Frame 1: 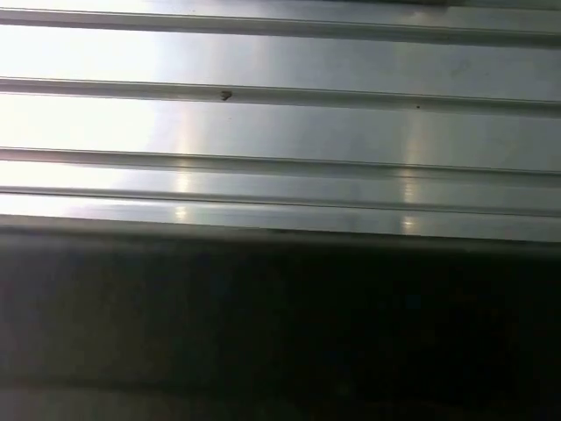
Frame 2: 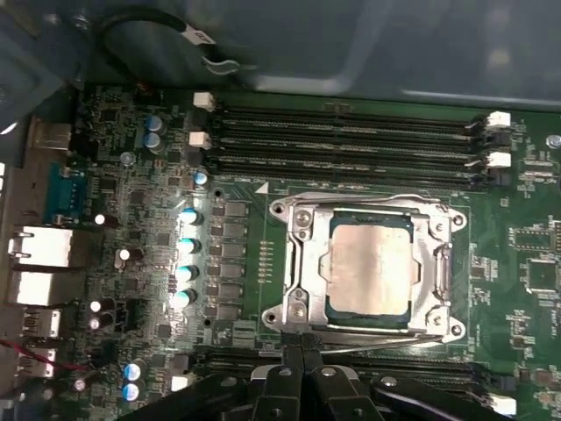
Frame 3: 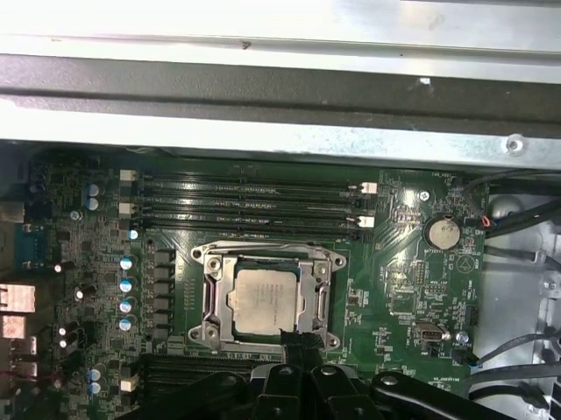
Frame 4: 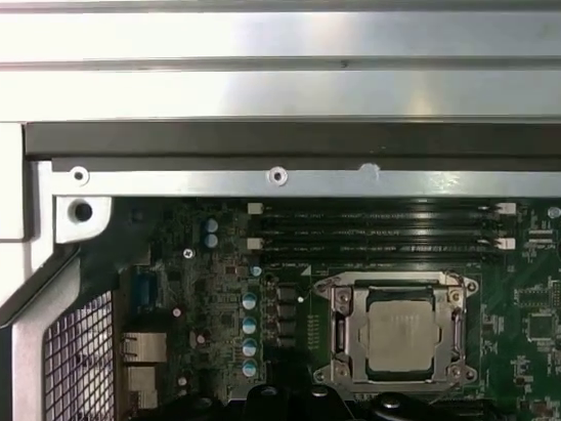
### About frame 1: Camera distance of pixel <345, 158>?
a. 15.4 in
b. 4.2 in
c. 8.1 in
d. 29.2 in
c

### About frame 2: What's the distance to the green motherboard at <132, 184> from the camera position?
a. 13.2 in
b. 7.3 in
b

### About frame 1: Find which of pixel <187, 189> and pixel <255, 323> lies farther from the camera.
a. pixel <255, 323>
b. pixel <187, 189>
b

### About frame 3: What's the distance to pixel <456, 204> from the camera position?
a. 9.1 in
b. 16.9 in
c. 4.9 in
a

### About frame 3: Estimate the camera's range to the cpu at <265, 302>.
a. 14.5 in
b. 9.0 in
b

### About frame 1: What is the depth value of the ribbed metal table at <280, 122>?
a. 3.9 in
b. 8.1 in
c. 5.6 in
b

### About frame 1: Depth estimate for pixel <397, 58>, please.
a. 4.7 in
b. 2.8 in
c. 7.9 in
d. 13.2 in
c

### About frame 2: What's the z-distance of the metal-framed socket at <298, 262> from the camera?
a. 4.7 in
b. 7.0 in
b

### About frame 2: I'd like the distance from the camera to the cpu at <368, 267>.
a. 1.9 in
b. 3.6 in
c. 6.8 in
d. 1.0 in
c

